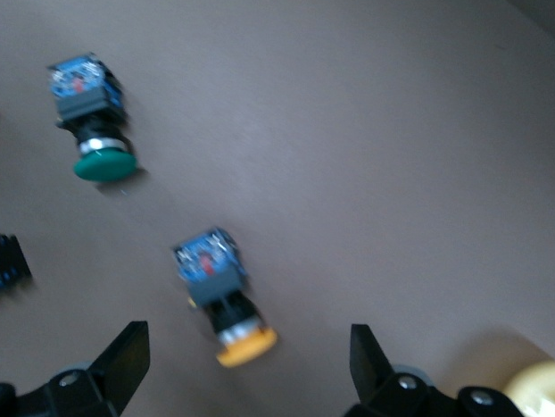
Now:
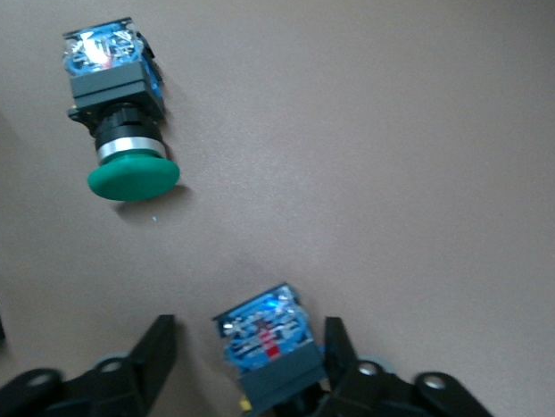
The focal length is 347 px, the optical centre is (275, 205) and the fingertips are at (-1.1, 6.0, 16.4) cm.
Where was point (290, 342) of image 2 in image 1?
[222, 267]
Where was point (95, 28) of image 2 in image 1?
[68, 61]
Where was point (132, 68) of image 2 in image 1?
[96, 91]
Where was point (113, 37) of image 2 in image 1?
[82, 67]
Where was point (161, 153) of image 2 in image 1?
[122, 147]
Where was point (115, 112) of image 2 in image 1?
[87, 122]
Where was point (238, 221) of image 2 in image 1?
[184, 189]
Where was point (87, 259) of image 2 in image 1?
[80, 221]
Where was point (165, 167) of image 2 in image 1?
[125, 158]
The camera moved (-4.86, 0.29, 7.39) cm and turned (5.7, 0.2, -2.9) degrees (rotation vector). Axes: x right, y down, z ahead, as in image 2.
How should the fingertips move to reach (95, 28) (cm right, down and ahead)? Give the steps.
In image 1: (68, 61)
Lens distortion: small
Without the rotation = (68, 61) rotated by (-5.7, -0.2, 2.9) degrees = (80, 90)
Disparity in y = 90 - 28 = 62 px
Pixels from centre = 90 - 205 = -115 px
Depth = (focal length * move down - pixels from centre * move ahead) / disparity = (347 * 0.29 - (-115) * 7.39) / 62 = (100.63 - (-849.85)) / 62 = 950.48 / 62 = 15.3 cm
Right of the camera: about -8.1 cm
Down from the camera: about -8.0 cm
From the fingertips = (right, down, depth) - fingertips = (-8.1, -8.0, 15.3) - (-1.1, 6.0, 16.4) = (-7.0, -14.0, -1.1) cm
Between the fingers? no
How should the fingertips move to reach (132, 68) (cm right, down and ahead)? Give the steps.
In image 1: (96, 91)
Lens distortion: small
Without the rotation = (96, 91) rotated by (-5.7, -0.2, 2.9) degrees = (105, 119)
Disparity in y = 119 - 68 = 51 px
Pixels from centre = 119 - 205 = -86 px
Depth = (focal length * move down - pixels from centre * move ahead) / disparity = (347 * 0.29 - (-86) * 7.39) / 51 = (100.63 - (-635.54)) / 51 = 736.17 / 51 = 14.4 cm
Right of the camera = (x - centre x) * depth / focal length = (132 - 275) * 14.4 / 347 = -5.9 cm
Down from the camera = (y - centre y) * depth / focal length = (68 - 205) * 14.4 / 347 = -5.7 cm
From the fingertips = (right, down, depth) - fingertips = (-5.9, -5.7, 14.4) - (-1.1, 6.0, 16.4) = (-4.8, -11.7, -2.0) cm
Between the fingers? no
